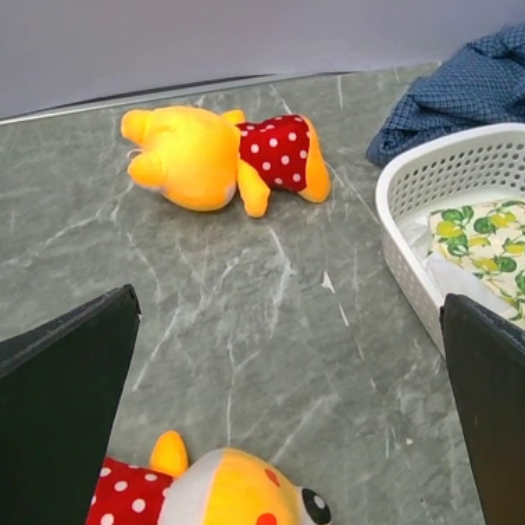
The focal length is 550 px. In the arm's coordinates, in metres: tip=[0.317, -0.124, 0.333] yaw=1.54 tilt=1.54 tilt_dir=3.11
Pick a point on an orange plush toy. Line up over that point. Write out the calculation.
Orange plush toy: pixel (199, 156)
Where the gripper would land: (256, 498)
Gap right in the picture ≈ -0.073 m
Gap up in the picture ≈ 0.286 m
Picture right, in the arm's axes = (cos(yaw), sin(yaw)) = (cos(1.54), sin(1.54)) = (0.031, 1.000)
Picture up, in the arm's axes = (-sin(yaw), cos(yaw)) = (-1.000, 0.031)
Move = gap right · picture right + gap up · picture up = -0.073 · (0.031, 1.000) + 0.286 · (-1.000, 0.031) = (-0.288, -0.064) m
New position = tip + move = (0.317, -0.124) + (-0.288, -0.064) = (0.029, -0.188) m
Length of the move = √((-0.288)² + (-0.064)²) = 0.295 m
Lined up already (within 0.02 m)? 0.295 ≥ 0.02, so no
